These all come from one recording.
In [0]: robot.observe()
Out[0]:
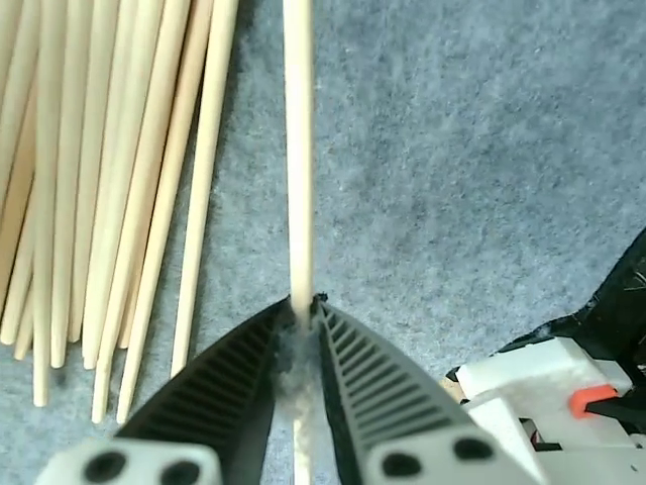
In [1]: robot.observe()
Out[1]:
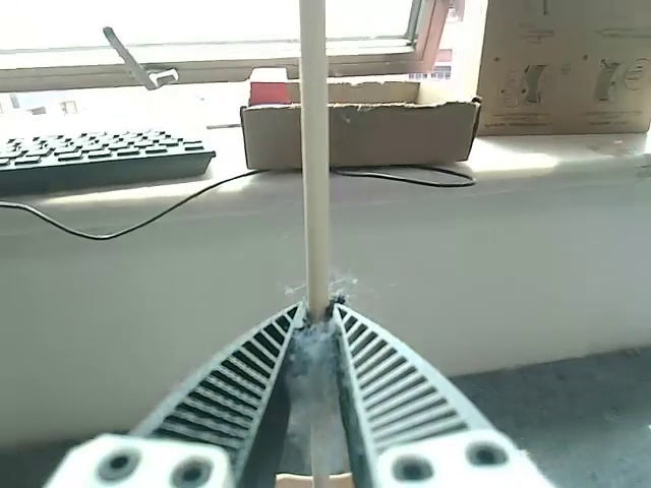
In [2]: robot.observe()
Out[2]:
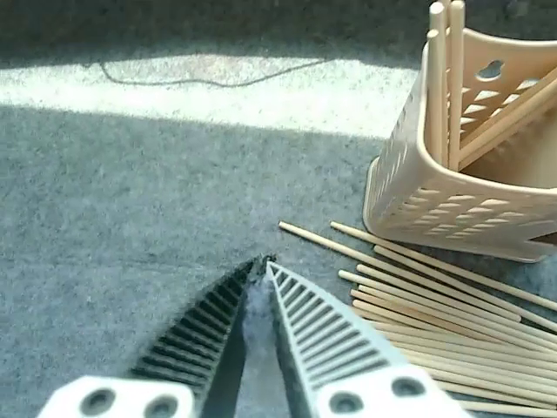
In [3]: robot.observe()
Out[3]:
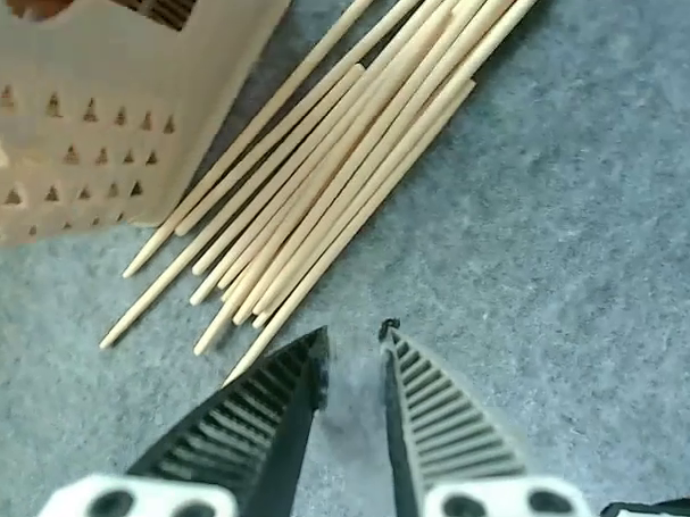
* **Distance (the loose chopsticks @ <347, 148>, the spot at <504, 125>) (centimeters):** 7
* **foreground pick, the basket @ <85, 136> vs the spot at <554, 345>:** basket @ <85, 136>
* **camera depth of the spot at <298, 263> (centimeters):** 24
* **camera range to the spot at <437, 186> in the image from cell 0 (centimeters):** 16
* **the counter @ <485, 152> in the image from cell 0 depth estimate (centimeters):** 15
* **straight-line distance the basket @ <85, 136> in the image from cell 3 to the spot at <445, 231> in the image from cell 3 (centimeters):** 14
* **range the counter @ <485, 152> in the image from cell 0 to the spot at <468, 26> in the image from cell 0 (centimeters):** 4
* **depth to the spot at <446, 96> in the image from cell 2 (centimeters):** 17
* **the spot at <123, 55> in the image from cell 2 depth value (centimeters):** 37
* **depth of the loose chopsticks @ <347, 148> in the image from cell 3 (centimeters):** 23
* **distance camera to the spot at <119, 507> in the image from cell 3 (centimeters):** 7
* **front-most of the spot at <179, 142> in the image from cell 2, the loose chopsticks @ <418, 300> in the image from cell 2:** loose chopsticks @ <418, 300> in the image from cell 2
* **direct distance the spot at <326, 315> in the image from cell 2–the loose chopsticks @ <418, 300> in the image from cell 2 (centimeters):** 22
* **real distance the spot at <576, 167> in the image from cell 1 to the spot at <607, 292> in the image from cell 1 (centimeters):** 19
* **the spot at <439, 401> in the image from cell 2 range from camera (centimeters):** 7
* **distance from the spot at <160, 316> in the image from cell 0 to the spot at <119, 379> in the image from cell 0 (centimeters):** 4
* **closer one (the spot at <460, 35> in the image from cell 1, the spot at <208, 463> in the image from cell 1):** spot at <208, 463> in the image from cell 1
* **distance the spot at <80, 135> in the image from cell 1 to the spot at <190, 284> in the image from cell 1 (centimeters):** 16
